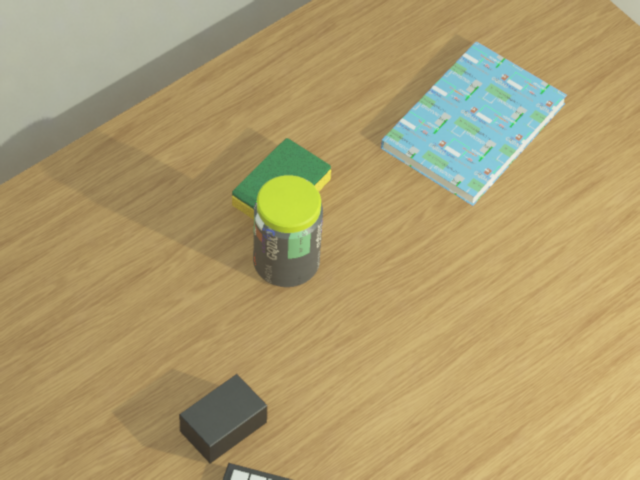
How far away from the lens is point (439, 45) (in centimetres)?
255.6

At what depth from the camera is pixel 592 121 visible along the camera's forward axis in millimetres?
2496

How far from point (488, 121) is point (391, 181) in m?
0.142

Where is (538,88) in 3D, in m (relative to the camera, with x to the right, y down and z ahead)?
(0.264, -0.183, 2.500)

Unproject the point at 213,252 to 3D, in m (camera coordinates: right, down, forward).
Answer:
(-0.122, 0.014, 2.366)

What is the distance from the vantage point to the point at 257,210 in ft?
7.434

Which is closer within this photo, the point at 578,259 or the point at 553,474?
the point at 553,474

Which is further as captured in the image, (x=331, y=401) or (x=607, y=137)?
(x=607, y=137)

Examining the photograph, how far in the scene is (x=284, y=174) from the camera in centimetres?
240.0

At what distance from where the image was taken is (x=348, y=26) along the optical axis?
2.568 meters

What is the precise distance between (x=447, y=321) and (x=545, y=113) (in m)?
0.314

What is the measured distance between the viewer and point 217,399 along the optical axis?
221.1 cm

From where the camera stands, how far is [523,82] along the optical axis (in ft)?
8.216

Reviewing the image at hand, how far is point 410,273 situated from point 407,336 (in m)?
0.085

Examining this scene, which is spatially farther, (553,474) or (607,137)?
(607,137)

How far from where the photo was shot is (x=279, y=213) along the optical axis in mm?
2252

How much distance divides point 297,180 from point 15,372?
37.4 centimetres

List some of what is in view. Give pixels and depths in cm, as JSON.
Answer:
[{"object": "jar", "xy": [287, 231], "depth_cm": 225.1}]
